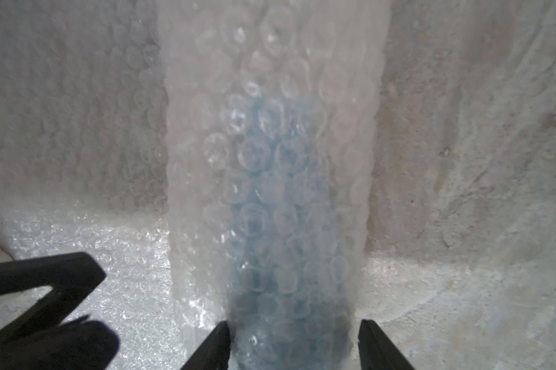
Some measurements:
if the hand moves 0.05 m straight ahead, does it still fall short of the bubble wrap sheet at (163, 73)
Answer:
Yes.
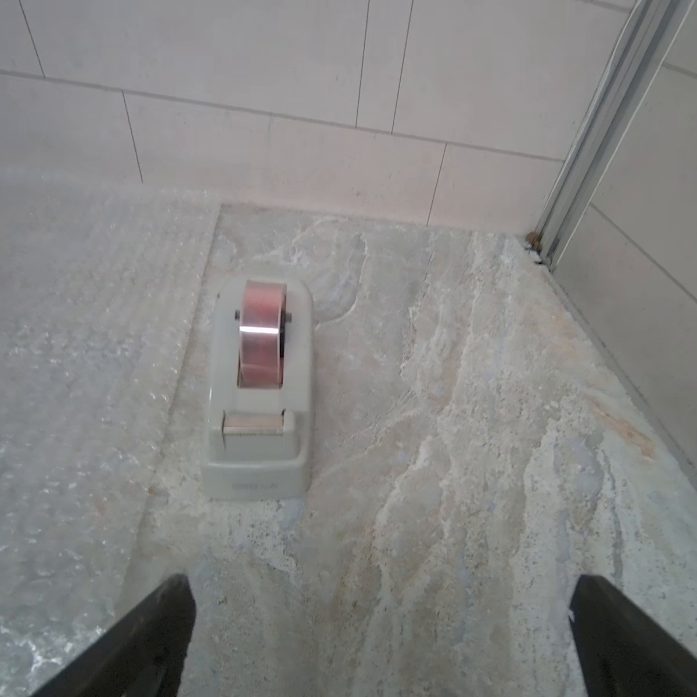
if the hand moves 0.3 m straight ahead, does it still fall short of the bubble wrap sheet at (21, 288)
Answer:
No.
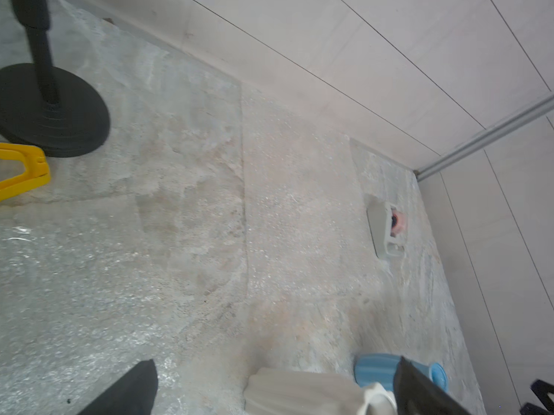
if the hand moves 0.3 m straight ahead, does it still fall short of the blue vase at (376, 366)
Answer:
No.
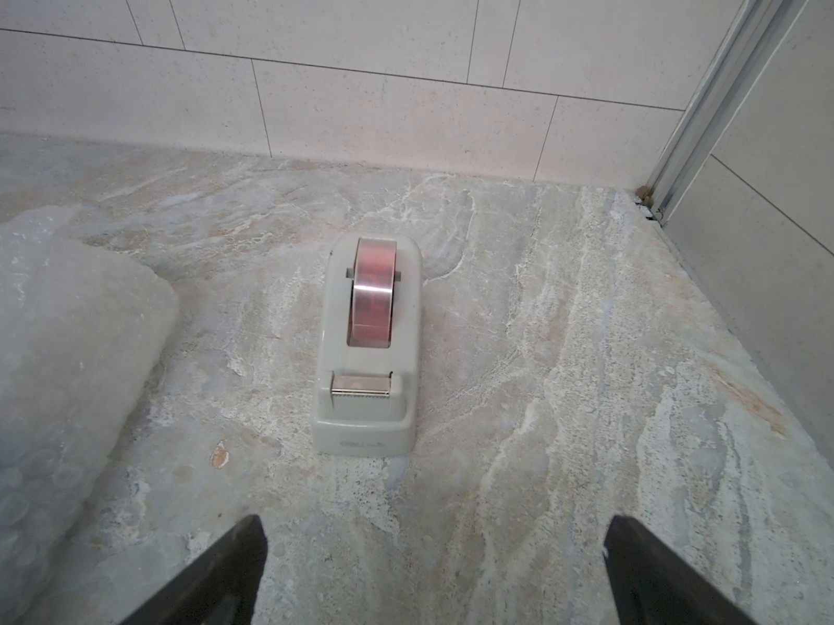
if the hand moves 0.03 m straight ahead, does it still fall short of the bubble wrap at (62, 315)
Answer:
Yes.
